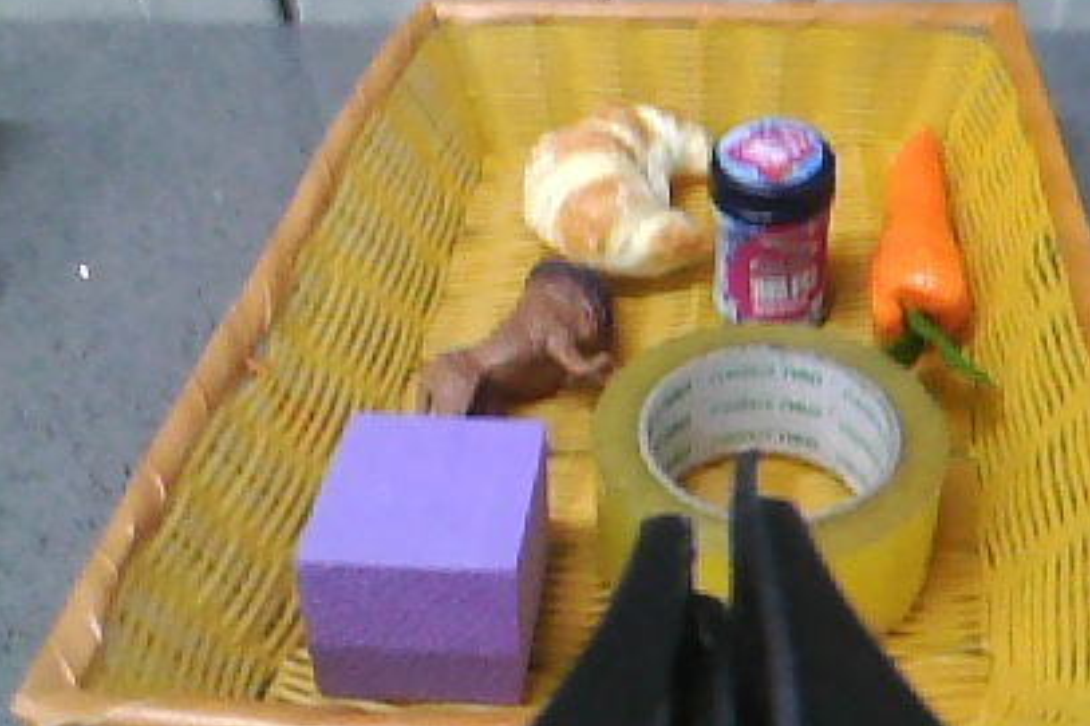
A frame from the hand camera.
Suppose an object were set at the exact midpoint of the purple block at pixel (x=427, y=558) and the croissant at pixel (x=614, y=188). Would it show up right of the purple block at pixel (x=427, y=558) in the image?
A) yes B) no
A)
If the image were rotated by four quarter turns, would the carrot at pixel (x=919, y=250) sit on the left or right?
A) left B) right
B)
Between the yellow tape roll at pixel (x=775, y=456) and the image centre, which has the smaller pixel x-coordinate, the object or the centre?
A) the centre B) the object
A)
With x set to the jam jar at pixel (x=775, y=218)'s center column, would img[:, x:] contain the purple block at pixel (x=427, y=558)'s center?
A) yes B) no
B)
